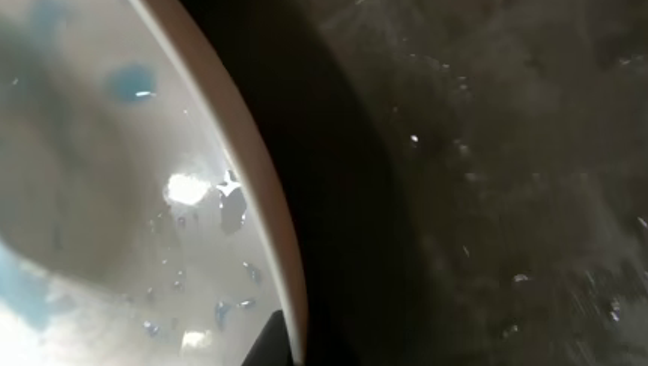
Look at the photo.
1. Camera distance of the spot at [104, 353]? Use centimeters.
The depth is 12.7 cm.
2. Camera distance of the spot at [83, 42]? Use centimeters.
The depth is 8.7 cm.
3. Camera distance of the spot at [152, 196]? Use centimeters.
The depth is 10.0 cm.
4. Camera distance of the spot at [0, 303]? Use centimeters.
The depth is 13.7 cm.
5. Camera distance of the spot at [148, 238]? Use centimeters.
The depth is 10.5 cm.
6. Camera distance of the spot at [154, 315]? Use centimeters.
The depth is 11.4 cm.
